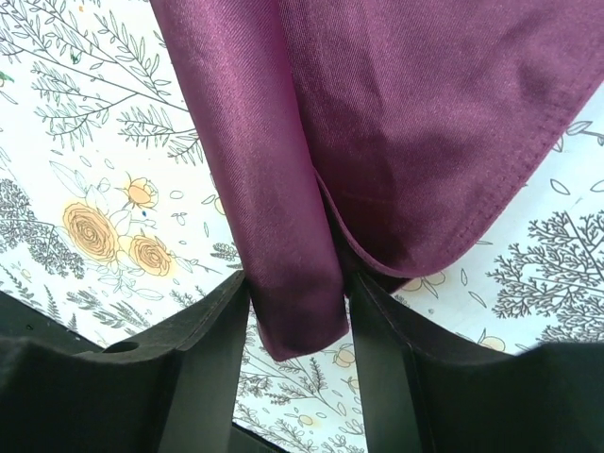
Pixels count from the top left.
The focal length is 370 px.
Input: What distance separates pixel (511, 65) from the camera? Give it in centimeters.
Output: 11.1 centimeters
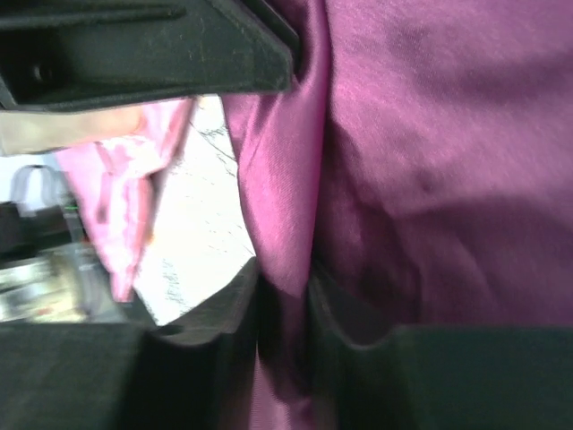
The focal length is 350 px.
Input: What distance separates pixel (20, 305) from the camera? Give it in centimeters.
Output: 87.0 centimeters
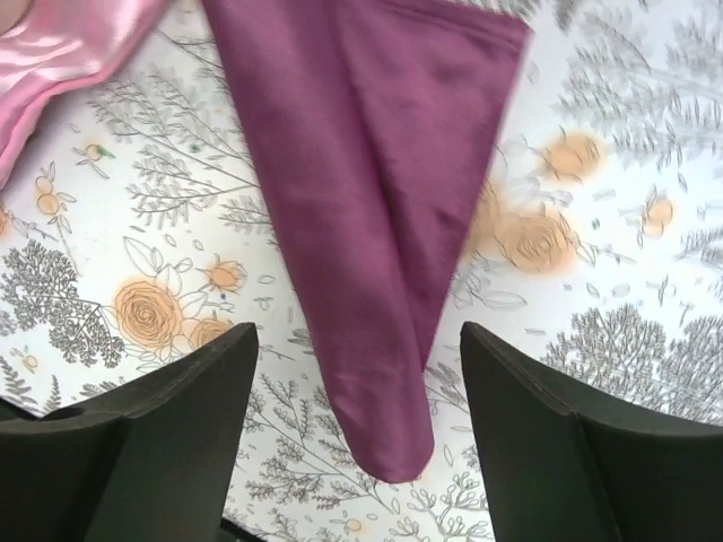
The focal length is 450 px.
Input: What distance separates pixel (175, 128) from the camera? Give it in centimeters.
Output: 21.2 centimeters
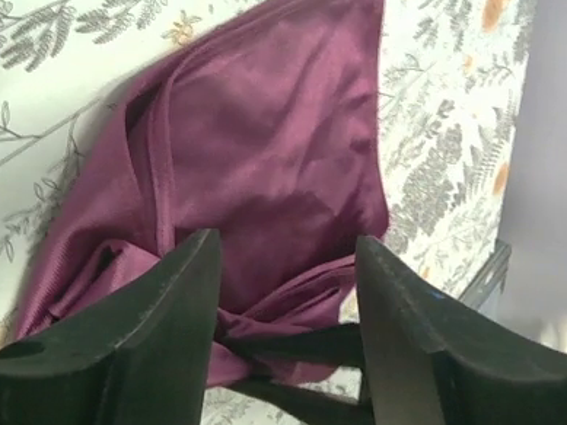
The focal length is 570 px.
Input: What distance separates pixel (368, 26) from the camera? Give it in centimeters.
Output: 31.4 centimeters
